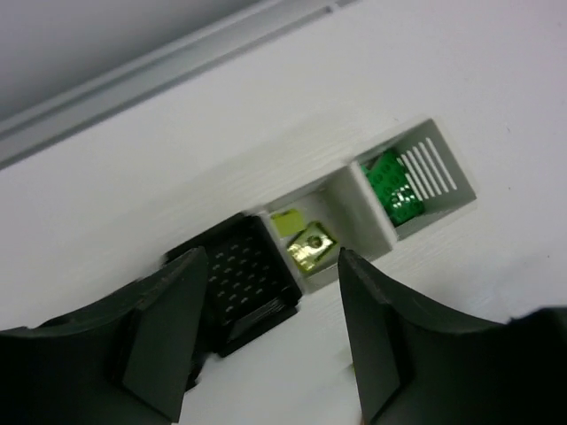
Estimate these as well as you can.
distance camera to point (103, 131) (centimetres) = 36
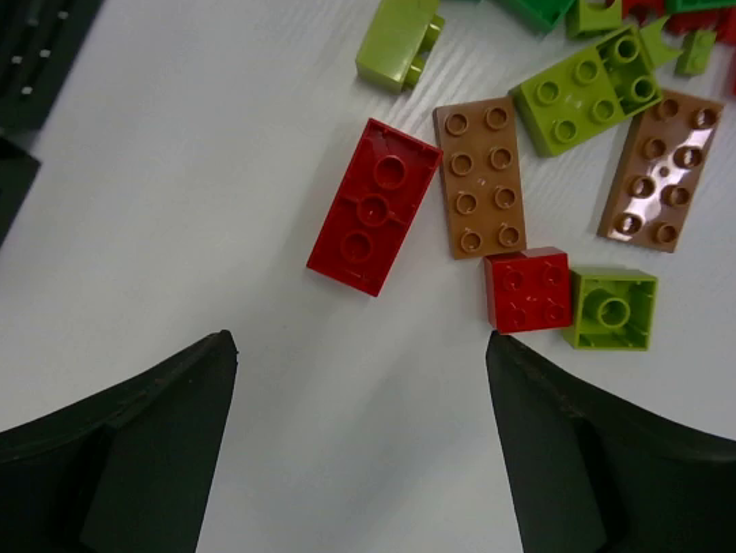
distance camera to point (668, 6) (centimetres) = 20
